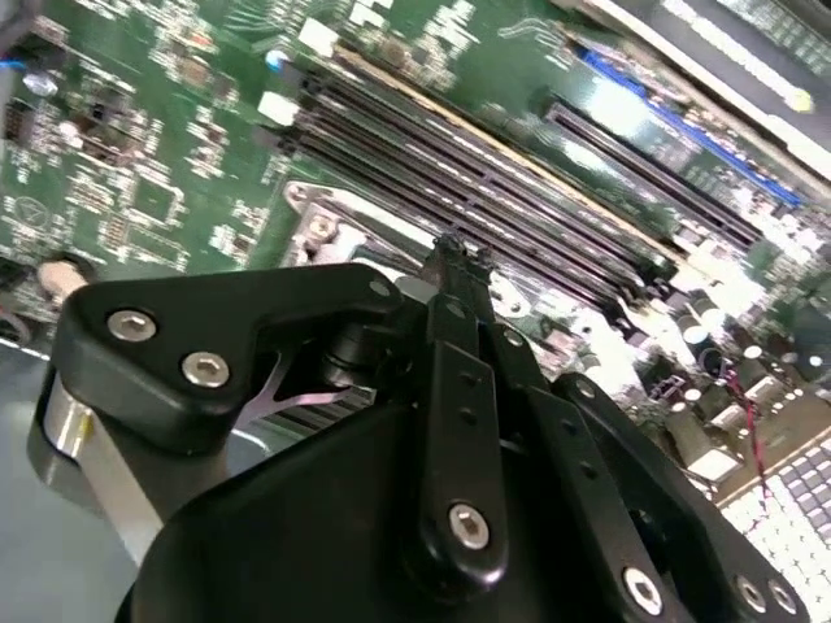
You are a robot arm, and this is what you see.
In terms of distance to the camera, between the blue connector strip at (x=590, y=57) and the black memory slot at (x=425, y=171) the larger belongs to the black memory slot.
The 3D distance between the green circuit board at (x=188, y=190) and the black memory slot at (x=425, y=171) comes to 3 in.
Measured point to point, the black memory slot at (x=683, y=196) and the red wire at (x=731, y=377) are 3 in apart.
